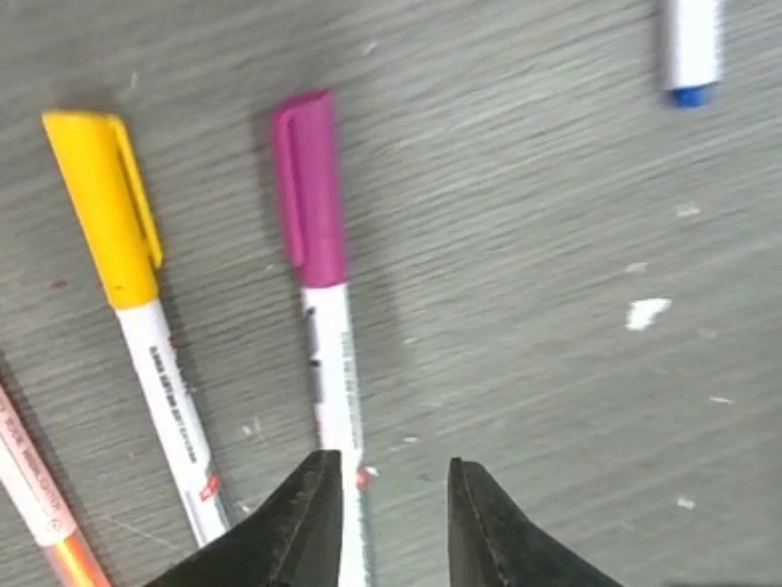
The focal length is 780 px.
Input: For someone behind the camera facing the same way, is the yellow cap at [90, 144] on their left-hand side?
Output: Yes
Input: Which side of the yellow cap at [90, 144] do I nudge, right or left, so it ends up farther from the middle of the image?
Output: Right
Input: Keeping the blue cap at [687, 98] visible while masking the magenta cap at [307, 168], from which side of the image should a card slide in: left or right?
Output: Left
